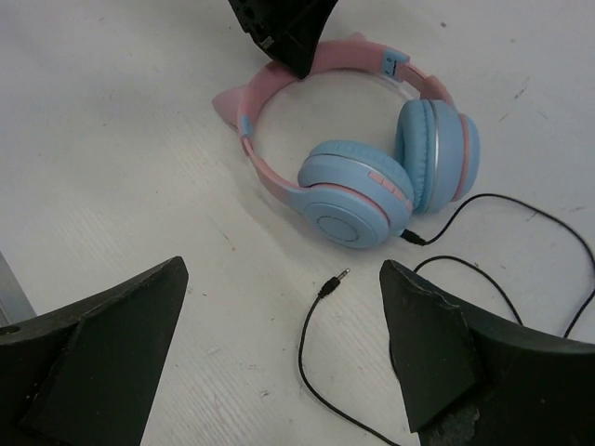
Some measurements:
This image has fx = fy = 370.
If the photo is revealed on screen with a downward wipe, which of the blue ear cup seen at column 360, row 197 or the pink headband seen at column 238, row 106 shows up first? the pink headband
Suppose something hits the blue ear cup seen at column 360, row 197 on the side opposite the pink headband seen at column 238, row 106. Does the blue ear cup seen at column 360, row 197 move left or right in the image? left
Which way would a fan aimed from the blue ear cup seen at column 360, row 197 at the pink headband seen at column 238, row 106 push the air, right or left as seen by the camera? left
